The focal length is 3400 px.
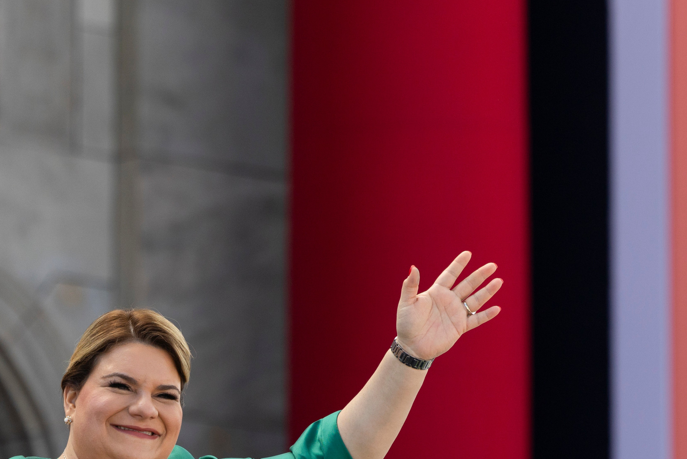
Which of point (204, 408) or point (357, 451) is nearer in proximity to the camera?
point (357, 451)

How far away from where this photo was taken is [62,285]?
14.8 m

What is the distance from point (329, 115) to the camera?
45.1ft

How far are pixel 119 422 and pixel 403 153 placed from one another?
24.2ft

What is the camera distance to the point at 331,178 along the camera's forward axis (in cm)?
1369

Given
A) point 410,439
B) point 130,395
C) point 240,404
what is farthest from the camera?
point 240,404

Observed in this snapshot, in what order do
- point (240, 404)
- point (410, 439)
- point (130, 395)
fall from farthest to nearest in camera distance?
point (240, 404), point (410, 439), point (130, 395)

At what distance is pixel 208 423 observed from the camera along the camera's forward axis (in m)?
15.1

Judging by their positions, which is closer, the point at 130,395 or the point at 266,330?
the point at 130,395

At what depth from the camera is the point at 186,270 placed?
1522 cm

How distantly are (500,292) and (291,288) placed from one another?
0.97 metres

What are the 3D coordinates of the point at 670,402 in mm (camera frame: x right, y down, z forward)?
(1266, 668, 13166)

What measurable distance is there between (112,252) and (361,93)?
6.50ft

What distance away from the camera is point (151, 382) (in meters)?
6.11

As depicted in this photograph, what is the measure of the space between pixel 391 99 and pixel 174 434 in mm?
7398

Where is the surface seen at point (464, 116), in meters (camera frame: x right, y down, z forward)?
(0.48, -0.45, 13.54)

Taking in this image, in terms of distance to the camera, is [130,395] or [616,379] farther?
[616,379]

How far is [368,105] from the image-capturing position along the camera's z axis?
13577mm

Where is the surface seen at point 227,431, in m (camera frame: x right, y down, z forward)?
(-0.52, 0.90, 15.23)

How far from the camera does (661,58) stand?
1357 cm

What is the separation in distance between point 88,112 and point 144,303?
88 cm

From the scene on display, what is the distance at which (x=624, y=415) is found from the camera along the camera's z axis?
13.4 meters

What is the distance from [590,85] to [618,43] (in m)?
0.83
